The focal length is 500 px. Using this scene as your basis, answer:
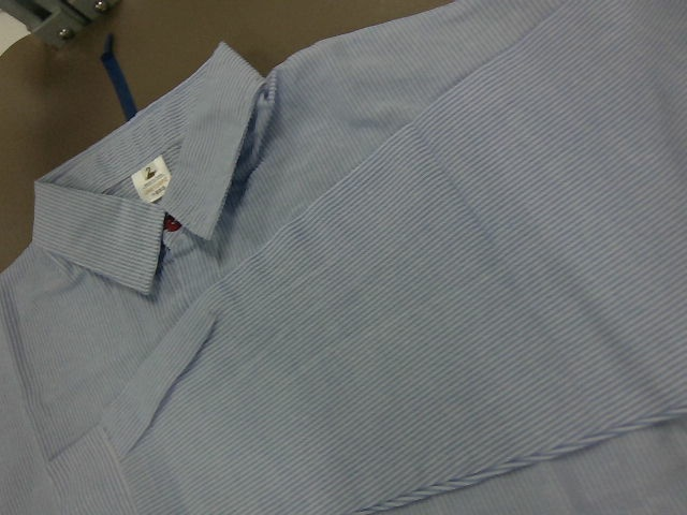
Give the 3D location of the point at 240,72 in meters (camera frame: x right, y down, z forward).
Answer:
(-0.062, -0.110, 0.296)

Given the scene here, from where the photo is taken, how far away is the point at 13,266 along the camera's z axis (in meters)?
0.347

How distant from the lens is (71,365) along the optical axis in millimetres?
319

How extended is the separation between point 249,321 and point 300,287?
35 mm

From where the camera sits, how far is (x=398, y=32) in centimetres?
28.3

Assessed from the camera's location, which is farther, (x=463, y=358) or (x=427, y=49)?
(x=427, y=49)

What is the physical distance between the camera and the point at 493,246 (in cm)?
25.1

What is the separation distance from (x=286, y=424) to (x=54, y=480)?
163 mm

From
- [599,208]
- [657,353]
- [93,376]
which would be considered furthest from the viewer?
[93,376]

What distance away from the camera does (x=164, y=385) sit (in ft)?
0.959

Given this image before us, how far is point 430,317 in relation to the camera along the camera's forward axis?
25.5cm

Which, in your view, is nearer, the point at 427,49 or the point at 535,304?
the point at 535,304

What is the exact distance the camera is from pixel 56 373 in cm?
32.2

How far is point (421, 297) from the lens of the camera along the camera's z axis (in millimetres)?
258

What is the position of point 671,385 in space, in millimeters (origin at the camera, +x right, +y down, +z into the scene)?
(138, 55, 209)

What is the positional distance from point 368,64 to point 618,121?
0.442ft

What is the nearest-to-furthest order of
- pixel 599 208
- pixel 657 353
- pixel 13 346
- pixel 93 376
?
1. pixel 657 353
2. pixel 599 208
3. pixel 93 376
4. pixel 13 346

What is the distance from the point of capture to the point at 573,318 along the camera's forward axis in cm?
23.3

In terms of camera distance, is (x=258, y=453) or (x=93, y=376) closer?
(x=258, y=453)

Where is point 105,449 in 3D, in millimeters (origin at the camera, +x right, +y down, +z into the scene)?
(-145, 117, 300)

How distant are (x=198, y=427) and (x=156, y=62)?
238mm

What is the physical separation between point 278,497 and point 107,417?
0.396 feet

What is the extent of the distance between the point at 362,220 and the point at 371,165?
0.031 meters
